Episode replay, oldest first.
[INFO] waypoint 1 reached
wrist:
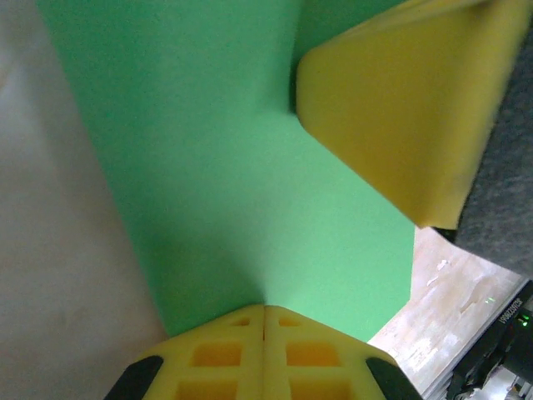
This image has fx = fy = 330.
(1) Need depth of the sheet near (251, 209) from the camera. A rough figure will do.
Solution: 76 millimeters
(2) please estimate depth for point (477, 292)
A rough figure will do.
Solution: 240 millimeters
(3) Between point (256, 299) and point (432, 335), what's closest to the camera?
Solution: Point (256, 299)
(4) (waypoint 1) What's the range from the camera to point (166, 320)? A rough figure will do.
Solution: 73 millimeters
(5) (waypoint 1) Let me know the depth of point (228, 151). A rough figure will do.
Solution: 66 millimeters
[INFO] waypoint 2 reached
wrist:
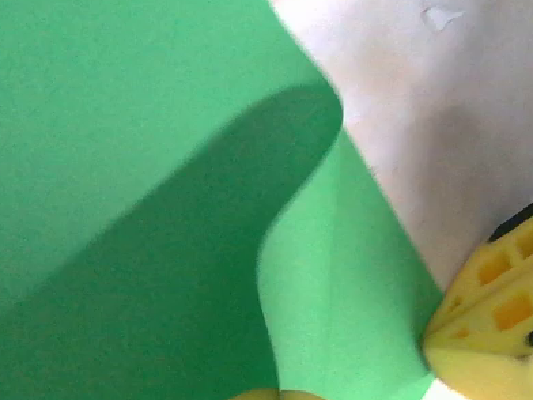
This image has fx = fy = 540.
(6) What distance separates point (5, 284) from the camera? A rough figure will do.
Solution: 88 millimeters
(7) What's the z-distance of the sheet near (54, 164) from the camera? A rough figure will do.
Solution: 91 millimeters
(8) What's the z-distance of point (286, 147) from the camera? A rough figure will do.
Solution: 118 millimeters
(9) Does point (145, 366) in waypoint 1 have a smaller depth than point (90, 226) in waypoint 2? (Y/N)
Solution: Y
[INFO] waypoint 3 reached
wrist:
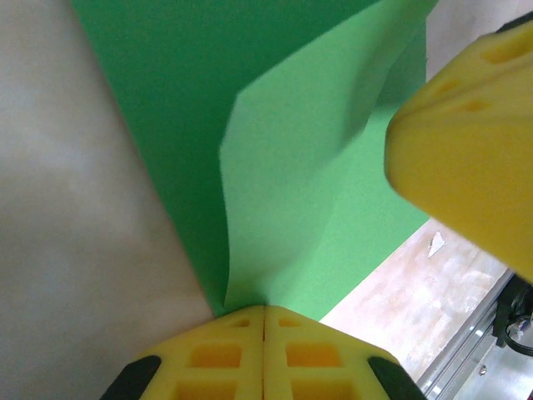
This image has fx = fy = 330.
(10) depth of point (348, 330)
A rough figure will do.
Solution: 129 millimeters
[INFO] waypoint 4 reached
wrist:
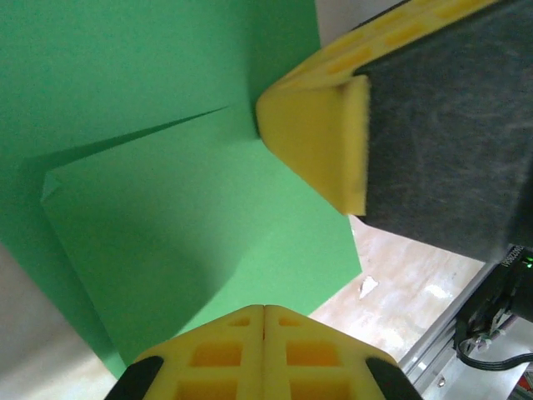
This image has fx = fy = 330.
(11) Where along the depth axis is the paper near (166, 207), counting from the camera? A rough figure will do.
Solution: 88 millimeters
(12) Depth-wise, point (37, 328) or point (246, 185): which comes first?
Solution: Point (37, 328)
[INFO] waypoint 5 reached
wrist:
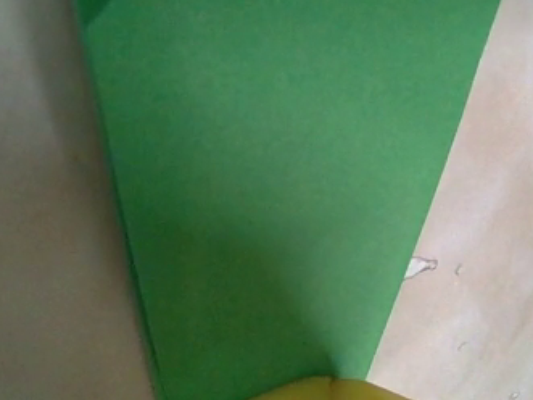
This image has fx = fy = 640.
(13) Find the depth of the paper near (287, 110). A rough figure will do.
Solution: 73 millimeters
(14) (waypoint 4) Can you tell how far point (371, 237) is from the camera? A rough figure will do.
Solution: 158 millimeters
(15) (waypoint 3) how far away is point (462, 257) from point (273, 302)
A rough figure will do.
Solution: 148 millimeters
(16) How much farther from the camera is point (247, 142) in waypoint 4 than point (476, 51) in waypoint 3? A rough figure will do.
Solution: 28 millimeters
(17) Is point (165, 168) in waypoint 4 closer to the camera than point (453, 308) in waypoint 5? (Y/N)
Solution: Y
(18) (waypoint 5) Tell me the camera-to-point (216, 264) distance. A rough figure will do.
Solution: 74 millimeters
